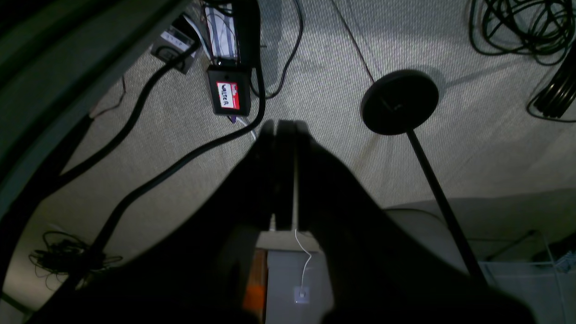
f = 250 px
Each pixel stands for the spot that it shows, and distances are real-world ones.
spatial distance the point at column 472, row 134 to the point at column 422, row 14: 0.409 metres.
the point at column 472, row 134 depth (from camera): 0.730 metres.
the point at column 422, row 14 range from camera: 0.510 metres.
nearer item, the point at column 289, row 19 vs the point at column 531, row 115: The point at column 289, row 19.
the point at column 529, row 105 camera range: 0.660 metres.
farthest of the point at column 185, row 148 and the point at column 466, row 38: The point at column 185, row 148.
